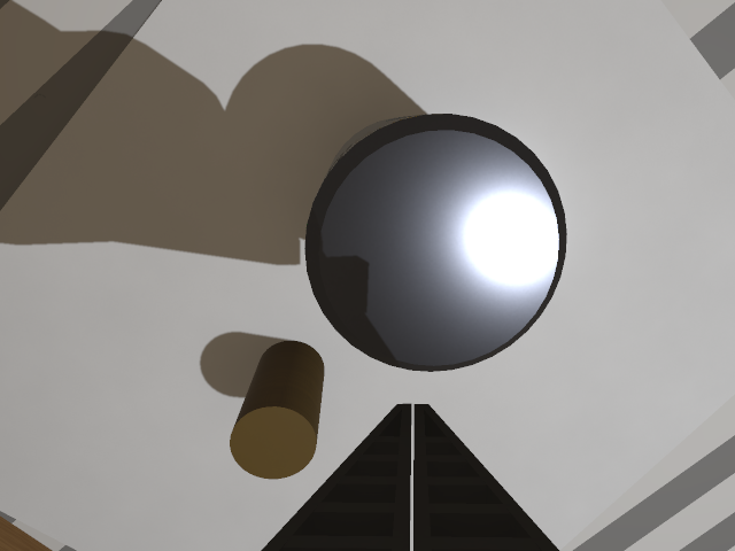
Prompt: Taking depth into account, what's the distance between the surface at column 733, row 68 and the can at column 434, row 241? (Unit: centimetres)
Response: Approx. 20.7 cm.

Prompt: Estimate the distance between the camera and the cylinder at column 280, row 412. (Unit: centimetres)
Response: Approx. 20.0 cm.

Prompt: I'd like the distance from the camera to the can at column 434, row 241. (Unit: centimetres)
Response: Approx. 13.2 cm.

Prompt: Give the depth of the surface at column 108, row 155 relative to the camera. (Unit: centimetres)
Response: Approx. 23.0 cm.

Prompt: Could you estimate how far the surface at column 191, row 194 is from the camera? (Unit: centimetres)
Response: Approx. 23.6 cm.

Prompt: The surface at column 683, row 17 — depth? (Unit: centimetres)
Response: Approx. 21.9 cm.

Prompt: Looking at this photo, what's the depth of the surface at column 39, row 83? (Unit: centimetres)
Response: Approx. 22.3 cm.

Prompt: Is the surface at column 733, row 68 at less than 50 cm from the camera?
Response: Yes.

